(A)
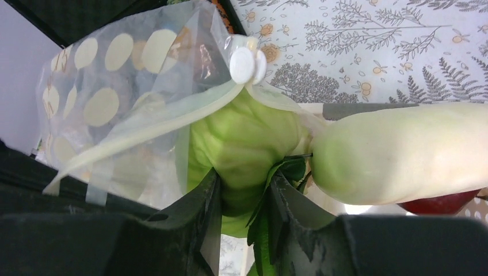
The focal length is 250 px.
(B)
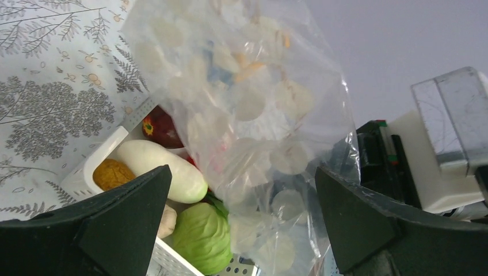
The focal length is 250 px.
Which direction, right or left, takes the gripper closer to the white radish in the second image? Left.
